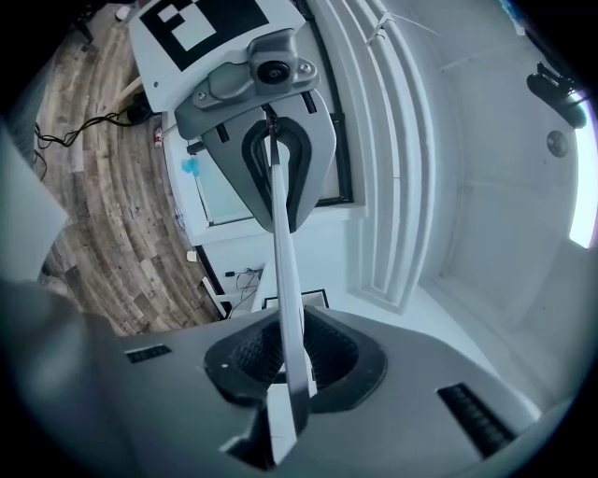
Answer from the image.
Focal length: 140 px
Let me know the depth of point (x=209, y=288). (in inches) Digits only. 58.7
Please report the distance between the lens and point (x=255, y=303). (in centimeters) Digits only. 98.2
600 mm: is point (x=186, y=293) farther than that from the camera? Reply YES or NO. YES
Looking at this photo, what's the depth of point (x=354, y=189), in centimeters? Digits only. 156.7
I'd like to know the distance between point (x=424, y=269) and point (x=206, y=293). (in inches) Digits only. 112.5
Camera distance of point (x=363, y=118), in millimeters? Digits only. 1088
